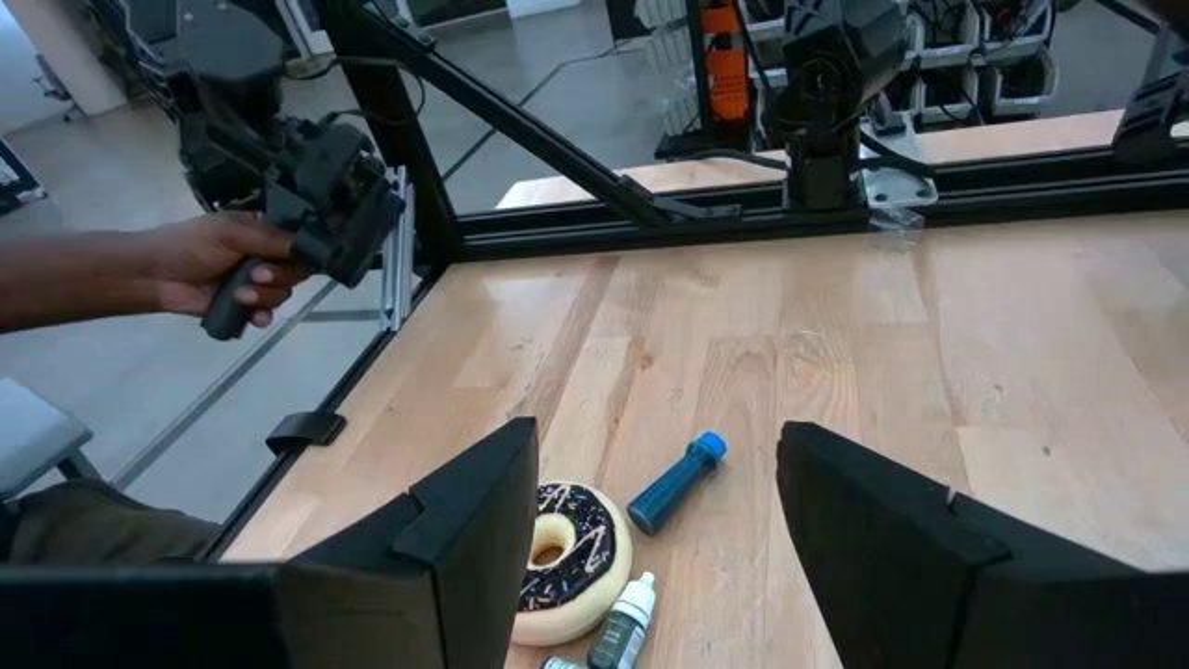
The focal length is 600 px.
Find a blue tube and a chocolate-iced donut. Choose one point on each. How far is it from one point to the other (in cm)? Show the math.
Blue tube: at (673, 480), depth ≈ 31.3 cm
Chocolate-iced donut: at (567, 539), depth ≈ 28.6 cm
Offset across the image ≈ 5.8 cm
Depth offset = 31.3 − 28.6 = 2.7 cm
Total distance = √(offset across the image² + depth offset²) = √(5.8² + 2.7²) = 6.4 cm
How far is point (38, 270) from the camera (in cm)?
37.7
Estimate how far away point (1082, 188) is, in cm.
42.8
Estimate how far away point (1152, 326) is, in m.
0.338
